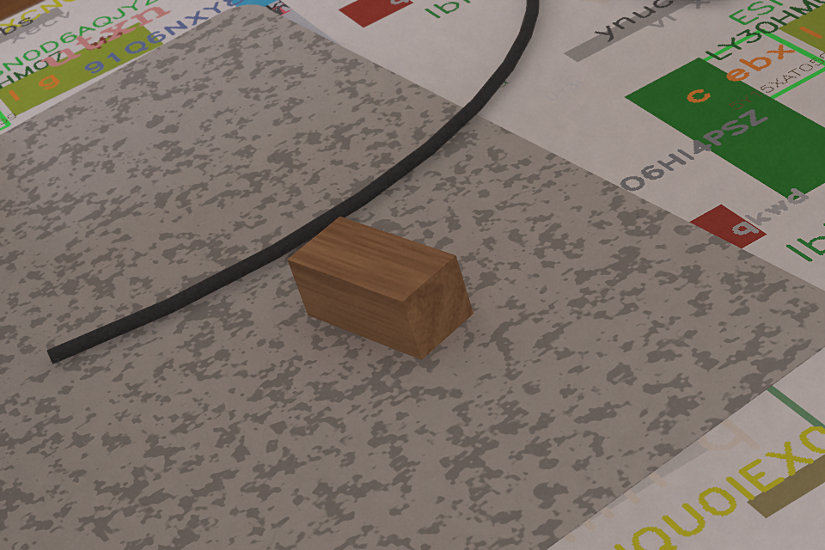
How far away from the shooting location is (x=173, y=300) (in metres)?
0.629

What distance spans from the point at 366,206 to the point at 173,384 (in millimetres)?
101

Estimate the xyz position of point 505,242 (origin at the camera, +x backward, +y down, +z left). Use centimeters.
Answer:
(-61.4, -1.1, -3.1)

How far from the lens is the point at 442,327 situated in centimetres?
57.8

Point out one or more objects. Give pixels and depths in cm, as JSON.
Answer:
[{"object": "block", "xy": [381, 286], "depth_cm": 57.1}]

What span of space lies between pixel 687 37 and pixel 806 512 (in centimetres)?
25.5

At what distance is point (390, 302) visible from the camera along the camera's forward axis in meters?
0.567

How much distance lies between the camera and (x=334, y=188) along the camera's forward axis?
26.31 inches

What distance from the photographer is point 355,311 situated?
58.6cm

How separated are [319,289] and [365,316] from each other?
2.0 cm

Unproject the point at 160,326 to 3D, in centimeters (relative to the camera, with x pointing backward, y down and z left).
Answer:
(-62.7, 1.7, 8.5)

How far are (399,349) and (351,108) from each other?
0.516 ft

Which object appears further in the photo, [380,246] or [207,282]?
[207,282]

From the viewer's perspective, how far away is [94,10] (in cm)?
84.4

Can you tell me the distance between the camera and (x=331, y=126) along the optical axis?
0.704 m

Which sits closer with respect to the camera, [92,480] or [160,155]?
[92,480]

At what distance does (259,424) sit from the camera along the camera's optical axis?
22.47 inches
